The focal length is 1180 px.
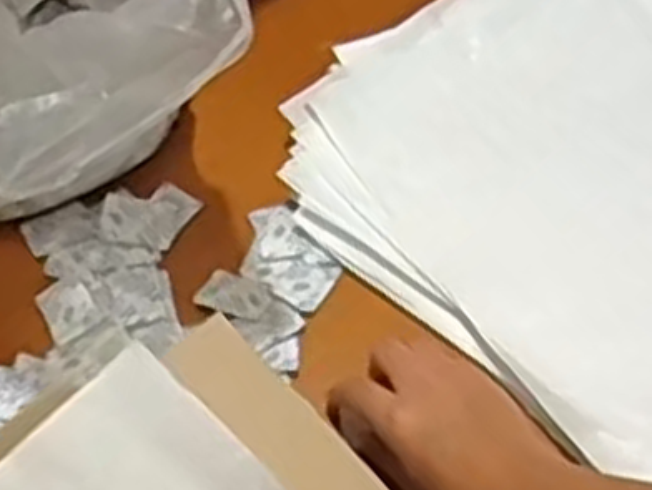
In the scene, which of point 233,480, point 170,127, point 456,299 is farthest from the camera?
point 170,127

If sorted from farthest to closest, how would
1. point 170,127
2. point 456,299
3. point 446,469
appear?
point 170,127 → point 456,299 → point 446,469

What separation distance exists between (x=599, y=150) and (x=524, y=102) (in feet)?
0.19

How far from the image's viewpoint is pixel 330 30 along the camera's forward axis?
31.80 inches

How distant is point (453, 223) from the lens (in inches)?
27.29

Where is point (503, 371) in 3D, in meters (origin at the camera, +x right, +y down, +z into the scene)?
(0.098, 0.070, 0.646)

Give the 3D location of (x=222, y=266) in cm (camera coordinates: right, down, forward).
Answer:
(-6.0, 1.3, 70.3)

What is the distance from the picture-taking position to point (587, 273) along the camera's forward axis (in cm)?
68.0

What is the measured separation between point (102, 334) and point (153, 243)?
0.225 feet

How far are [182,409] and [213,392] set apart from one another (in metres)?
0.01

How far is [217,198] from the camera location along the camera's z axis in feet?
2.40

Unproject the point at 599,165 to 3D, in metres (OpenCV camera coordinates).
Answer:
(0.171, -0.050, 0.726)

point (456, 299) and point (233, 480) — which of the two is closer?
point (233, 480)

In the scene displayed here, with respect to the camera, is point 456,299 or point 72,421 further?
point 456,299

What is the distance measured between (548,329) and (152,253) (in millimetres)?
236

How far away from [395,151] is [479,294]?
105 mm

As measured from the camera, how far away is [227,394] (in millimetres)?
518

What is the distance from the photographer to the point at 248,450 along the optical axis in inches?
20.04

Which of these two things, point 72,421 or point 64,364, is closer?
point 72,421

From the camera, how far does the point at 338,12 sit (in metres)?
0.82

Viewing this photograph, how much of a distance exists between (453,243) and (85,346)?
215 mm

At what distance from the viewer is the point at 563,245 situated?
690 mm

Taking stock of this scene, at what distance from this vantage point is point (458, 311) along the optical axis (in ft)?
2.17
